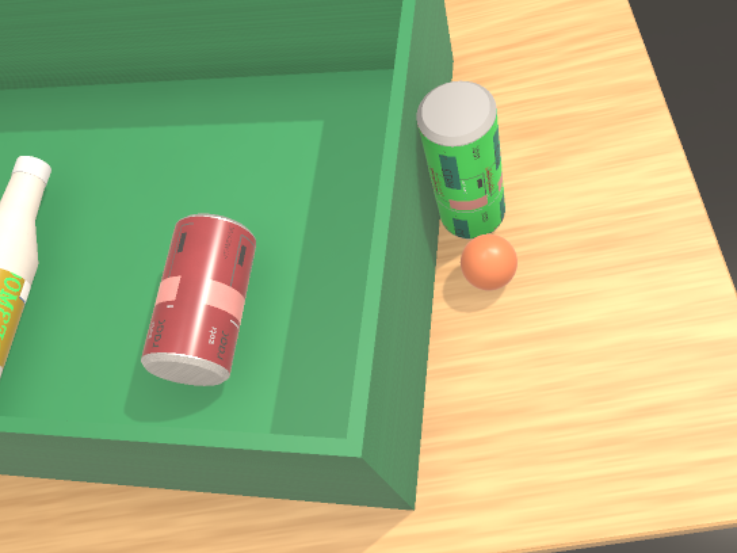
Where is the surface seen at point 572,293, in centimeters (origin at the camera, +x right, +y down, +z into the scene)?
(15.4, 1.3, 55.0)

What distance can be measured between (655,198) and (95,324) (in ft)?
1.545

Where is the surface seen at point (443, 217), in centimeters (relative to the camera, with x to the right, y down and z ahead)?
(5.9, -4.6, 57.6)

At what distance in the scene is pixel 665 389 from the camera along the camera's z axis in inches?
19.87

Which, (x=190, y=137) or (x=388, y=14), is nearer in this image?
(x=388, y=14)

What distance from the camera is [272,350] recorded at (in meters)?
0.579

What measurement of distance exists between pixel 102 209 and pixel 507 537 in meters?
0.456

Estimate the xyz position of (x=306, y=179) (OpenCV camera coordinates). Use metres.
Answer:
(-0.054, -0.085, 0.645)

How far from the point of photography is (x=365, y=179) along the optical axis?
0.632 metres

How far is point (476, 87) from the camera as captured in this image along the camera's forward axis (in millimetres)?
485

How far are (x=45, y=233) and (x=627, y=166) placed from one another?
0.519 m

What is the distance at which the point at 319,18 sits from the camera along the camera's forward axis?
2.077 ft

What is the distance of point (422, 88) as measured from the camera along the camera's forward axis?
20.09 inches

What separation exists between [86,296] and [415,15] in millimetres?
371

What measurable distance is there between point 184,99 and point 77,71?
0.385 feet

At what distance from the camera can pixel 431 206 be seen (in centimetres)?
55.8

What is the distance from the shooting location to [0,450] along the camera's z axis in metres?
0.469

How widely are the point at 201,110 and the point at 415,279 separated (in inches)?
13.00

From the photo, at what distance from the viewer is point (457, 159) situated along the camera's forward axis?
19.16 inches
